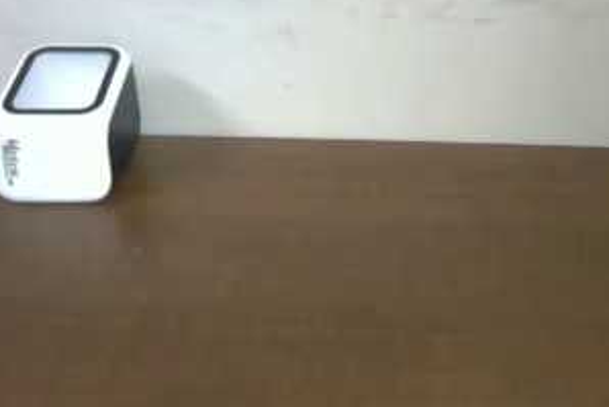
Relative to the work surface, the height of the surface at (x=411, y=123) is 0.7 inches.
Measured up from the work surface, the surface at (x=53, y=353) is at 0.0 inches.
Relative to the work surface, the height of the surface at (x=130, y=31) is 3.8 inches.
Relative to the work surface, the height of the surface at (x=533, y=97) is 1.8 inches.
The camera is 9.7 inches above the work surface.
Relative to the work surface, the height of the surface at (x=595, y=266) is 0.0 inches.
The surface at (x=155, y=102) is 1.2 inches above the work surface.
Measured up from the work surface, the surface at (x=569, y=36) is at 4.1 inches.
